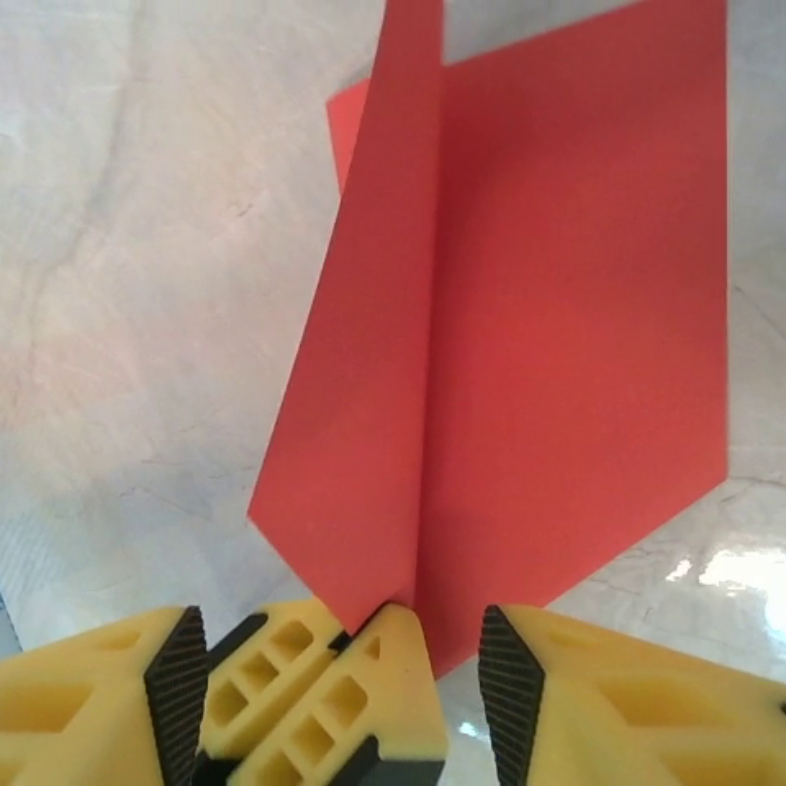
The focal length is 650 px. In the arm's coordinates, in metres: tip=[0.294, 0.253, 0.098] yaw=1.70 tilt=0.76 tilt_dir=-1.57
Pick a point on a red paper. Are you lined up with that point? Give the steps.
Red paper: at (505, 408)
Where the gripper would land if lowered vertically: (590, 444)
Gap right in the image ≈ -0.023 m
Gap up in the image ≈ 0.004 m
Image right, in the arm's axes = (cos(yaw), sin(yaw)) = (cos(1.70), sin(1.70)) = (-0.129, 0.992)
Image up, in the arm's axes = (-sin(yaw), cos(yaw)) = (-0.992, -0.129)
Move = gap right × image right + gap up × image up = -0.023 × (-0.129, 0.992) + 0.004 × (-0.992, -0.129) = (-0.001, -0.023) m
New position = tip + move = (0.294, 0.253) + (-0.001, -0.023) = (0.293, 0.230) m
Distance to move = √((-0.001)² + (-0.023)²) = 0.023 m
Lined up (within 0.02 m)? 0.023 ≥ 0.02, so no
